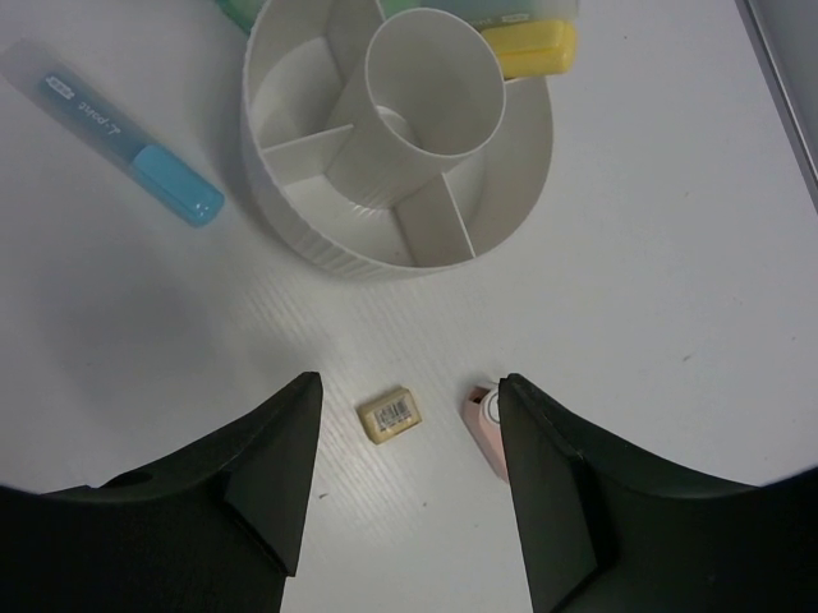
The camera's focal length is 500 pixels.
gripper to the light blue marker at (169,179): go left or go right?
Left for the light blue marker at (169,179).
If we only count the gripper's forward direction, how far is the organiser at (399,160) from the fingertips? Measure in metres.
About 0.111 metres along the axis.
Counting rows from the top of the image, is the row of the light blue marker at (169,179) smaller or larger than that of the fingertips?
The row number is smaller for the light blue marker at (169,179).
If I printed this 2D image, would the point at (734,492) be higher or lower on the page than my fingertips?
In the 2D image, the point at (734,492) appears lower than the fingertips.
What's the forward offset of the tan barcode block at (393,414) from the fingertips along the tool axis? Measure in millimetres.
70 millimetres more.
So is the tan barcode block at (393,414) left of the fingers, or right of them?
Left, judging by the image.
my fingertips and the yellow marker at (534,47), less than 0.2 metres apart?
Yep.
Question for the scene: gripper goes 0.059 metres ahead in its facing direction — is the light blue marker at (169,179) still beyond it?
Yep.
